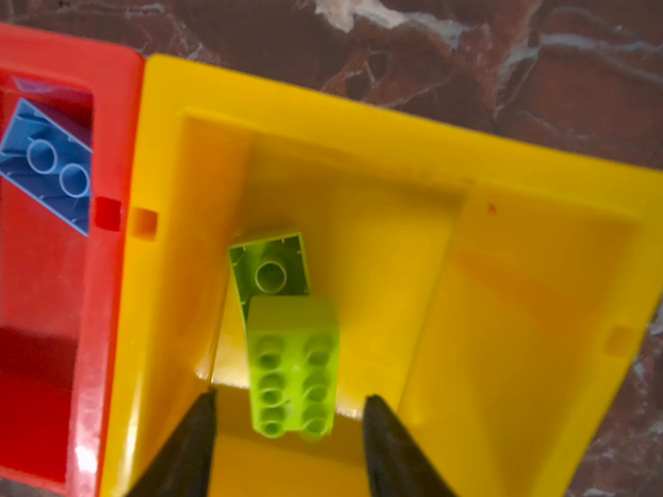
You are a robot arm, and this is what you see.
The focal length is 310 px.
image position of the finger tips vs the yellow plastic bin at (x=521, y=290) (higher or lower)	lower
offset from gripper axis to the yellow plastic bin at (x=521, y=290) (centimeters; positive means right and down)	(7.3, -3.1)
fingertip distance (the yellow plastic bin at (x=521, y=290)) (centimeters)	8.1
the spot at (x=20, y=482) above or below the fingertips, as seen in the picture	below
